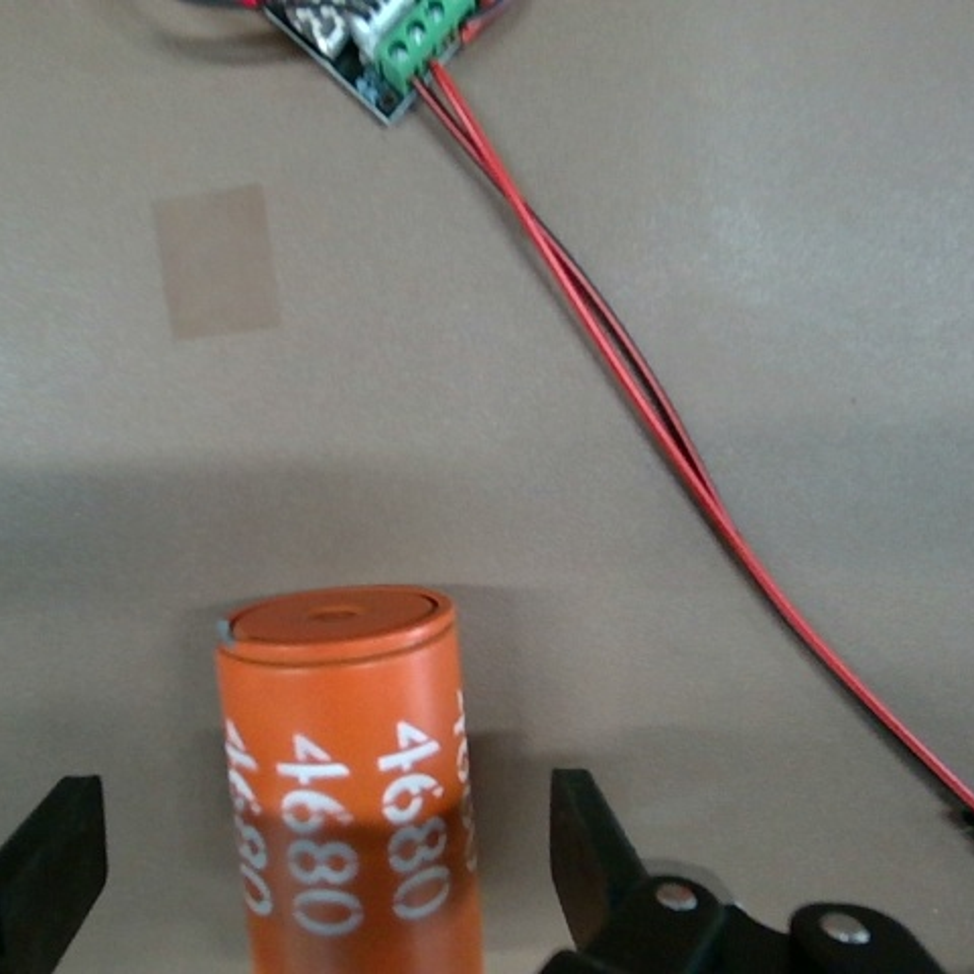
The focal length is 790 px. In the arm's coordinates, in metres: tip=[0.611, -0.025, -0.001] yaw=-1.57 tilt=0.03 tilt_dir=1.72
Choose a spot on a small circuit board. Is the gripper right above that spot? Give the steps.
Small circuit board: pixel (394, 41)
Where the gripper would land: (330, 793)
Error right in the picture ~ 0.017 m
Error up in the picture ~ 0.147 m
Picture right, in the arm's axes = (cos(yaw), sin(yaw)) = (cos(-1.57), sin(-1.57)) = (0.001, -1.000)
Picture up, in the arm's axes = (-sin(yaw), cos(yaw)) = (1.000, 0.001)
Move = error right * picture right + error up * picture up = 0.017 * (0.001, -1.000) + 0.147 * (1.000, 0.001) = (0.147, -0.017) m
Goal = tip + move = (0.611, -0.025) + (0.147, -0.017) = (0.758, -0.042) m
Length of the move = sqrt(0.147**2 + (-0.017)**2) = 0.148 m
Lined up (within 0.02 m)? 0.148 >= 0.02, so no
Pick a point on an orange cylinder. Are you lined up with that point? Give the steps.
Orange cylinder: pixel (343, 780)
Where the gripper would land: (330, 793)
Error right in the picture ~ 0.006 m
Error up in the picture ~ 0.019 m
Picture right, in the arm's axes = (cos(yaw), sin(yaw)) = (cos(-1.57), sin(-1.57)) = (0.001, -1.000)
Picture up, in the arm's axes = (-sin(yaw), cos(yaw)) = (1.000, 0.001)
Move = error right * picture right + error up * picture up = 0.006 * (0.001, -1.000) + 0.019 * (1.000, 0.001) = (0.019, -0.006) m
Goal = tip + move = (0.611, -0.025) + (0.019, -0.006) = (0.630, -0.031) m
Length of the move = sqrt(0.019**2 + (-0.006)**2) = 0.01992 m
Lined up (within 0.02 m)? 0.01992 < 0.02, so yes
